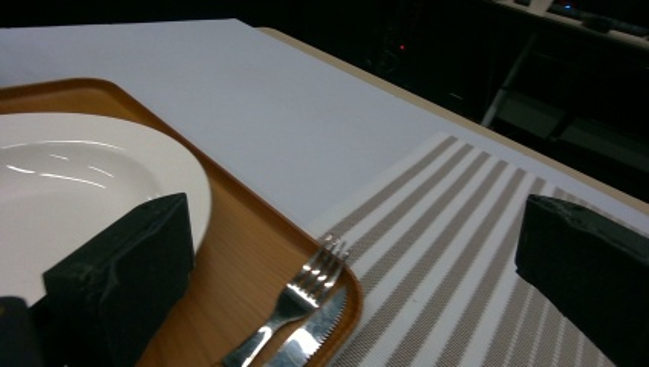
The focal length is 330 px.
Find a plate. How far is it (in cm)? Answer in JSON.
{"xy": [89, 164], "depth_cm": 24.9}
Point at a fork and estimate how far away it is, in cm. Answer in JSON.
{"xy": [306, 288], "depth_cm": 21.3}
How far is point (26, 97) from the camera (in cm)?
32.2
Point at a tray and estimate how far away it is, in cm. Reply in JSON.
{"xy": [256, 250], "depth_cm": 23.4}
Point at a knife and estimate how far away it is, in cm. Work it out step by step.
Location: (306, 338)
Opposite edges: (303, 325), (322, 344)
Span in the image = sqrt((322 - 303)**2 + (344 - 325)**2) = 27 px
Real span ~ 1.5 cm
Distance = focal length * real span / span in the image = 330 * 1.5 / 27 = 18.3 cm
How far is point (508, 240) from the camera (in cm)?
29.8
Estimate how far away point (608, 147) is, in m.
1.458
